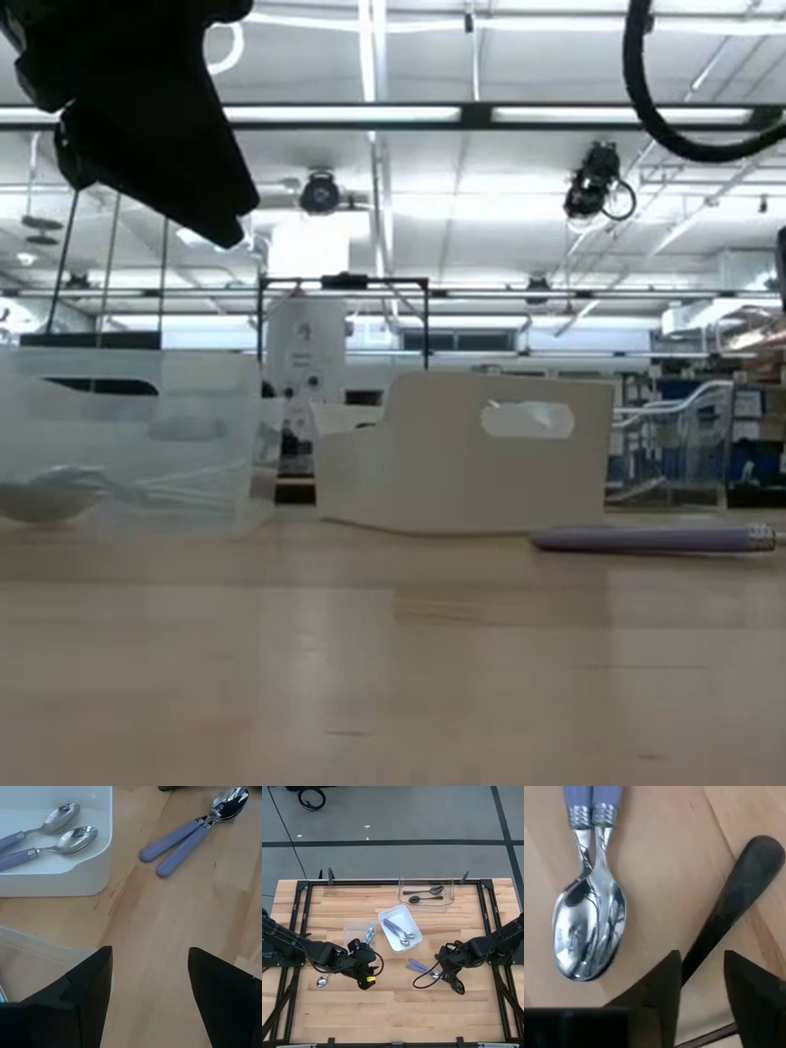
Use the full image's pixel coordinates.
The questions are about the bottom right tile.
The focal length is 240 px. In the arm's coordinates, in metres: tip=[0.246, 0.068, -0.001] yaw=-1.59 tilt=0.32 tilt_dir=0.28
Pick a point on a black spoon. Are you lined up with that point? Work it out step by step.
Black spoon: pixel (732, 899)
Where the gripper would land: (707, 955)
Error right in the image ≈ 0.011 m
Error up in the image ≈ 0.027 m
Image right, in the arm's axes = (cos(yaw), sin(yaw)) = (cos(-1.59), sin(-1.59)) = (-0.019, -1.000)
Image up, in the arm's axes = (-sin(yaw), cos(yaw)) = (1.000, -0.019)
Move = error right · image right + error up · image up = 0.011 · (-0.019, -1.000) + 0.027 · (1.000, -0.019) = (0.027, -0.012) m
Target = tip + move = (0.246, 0.068) + (0.027, -0.012) = (0.273, 0.056) m
Distance to move = √(0.027² + (-0.012)²) = 0.030 m
Lined up (within 0.02 m)? 0.030 ≥ 0.02, so no
